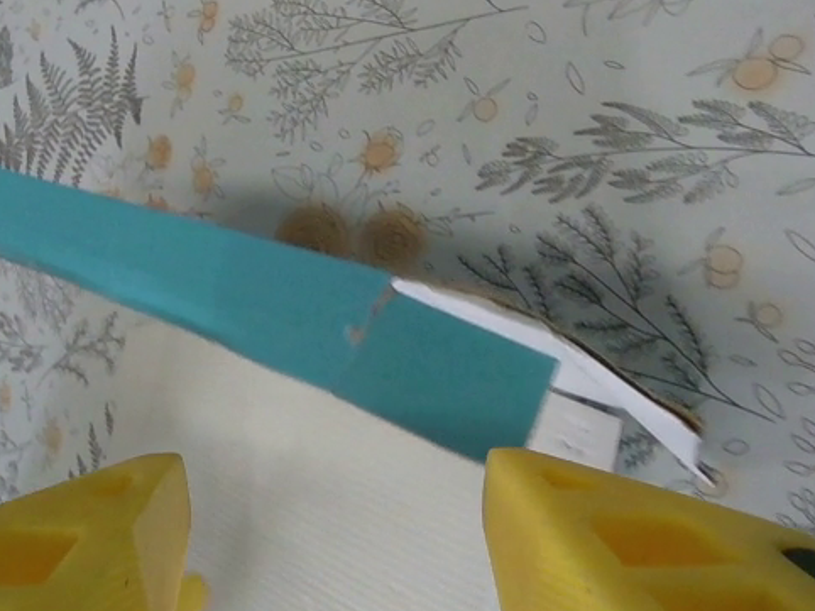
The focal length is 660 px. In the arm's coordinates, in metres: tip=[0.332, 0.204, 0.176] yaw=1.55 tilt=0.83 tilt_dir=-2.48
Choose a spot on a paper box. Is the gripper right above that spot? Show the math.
Paper box: at (452, 366)
Going straight down, the gripper lands at: (439, 449)
Gap right in the image ≈ 0.002 m
Gap up in the image ≈ 0.015 m
Image right, in the arm's axes = (cos(yaw), sin(yaw)) = (cos(1.55), sin(1.55)) = (0.021, 1.000)
Image up, in the arm's axes = (-sin(yaw), cos(yaw)) = (-1.000, 0.021)
Move = gap right · image right + gap up · image up = 0.002 · (0.021, 1.000) + 0.015 · (-1.000, 0.021) = (-0.015, 0.002) m
New position = tip + move = (0.332, 0.204) + (-0.015, 0.002) = (0.317, 0.206) m
Distance to move = √((-0.015)² + 0.002²) = 0.015 m
Lined up (within 0.02 m)? 0.015 < 0.02, so yes
